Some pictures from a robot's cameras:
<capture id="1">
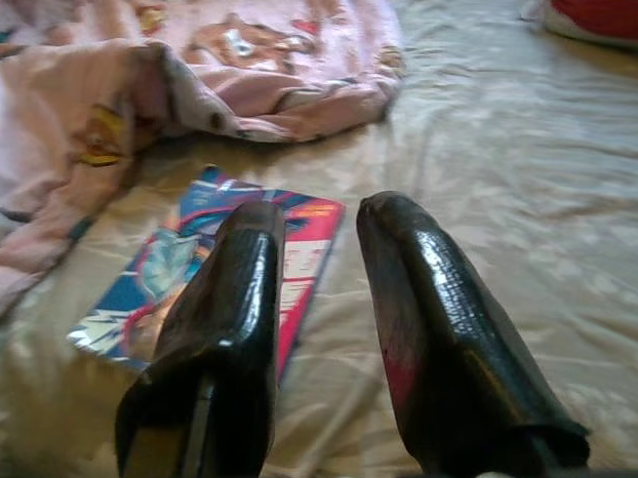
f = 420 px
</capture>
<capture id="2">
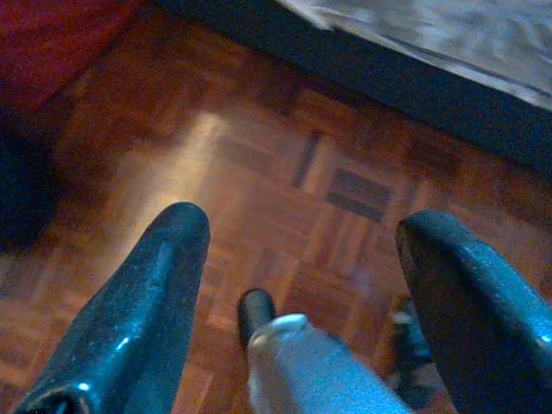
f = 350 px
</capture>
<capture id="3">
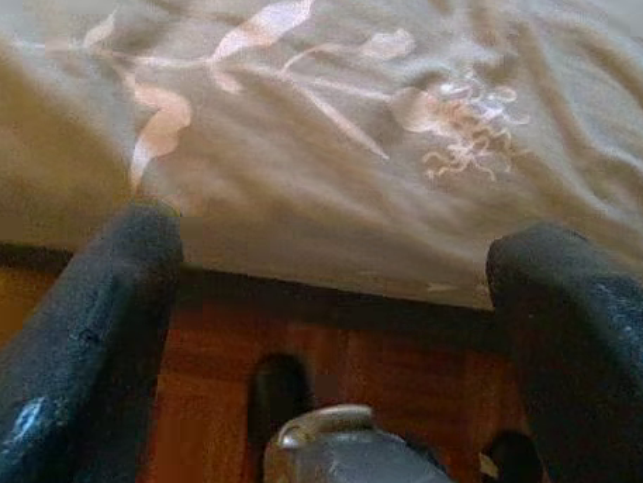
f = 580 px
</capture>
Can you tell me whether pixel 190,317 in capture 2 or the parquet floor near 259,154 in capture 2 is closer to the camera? pixel 190,317 in capture 2
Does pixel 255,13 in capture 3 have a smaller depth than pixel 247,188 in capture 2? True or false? True
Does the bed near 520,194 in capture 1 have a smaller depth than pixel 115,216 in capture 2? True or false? True
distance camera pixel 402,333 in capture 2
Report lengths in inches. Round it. 26
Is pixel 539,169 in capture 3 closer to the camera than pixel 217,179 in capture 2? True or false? True
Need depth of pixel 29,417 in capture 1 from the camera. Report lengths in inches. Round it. 11
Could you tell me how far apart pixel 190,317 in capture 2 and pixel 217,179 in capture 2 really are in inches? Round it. 23
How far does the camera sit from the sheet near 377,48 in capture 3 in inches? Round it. 11
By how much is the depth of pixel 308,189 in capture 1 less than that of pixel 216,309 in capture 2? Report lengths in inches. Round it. 8
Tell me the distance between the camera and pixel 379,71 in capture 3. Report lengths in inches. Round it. 11
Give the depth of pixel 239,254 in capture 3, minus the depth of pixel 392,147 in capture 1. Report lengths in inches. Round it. -7
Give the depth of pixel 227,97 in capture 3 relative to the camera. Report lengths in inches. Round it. 11
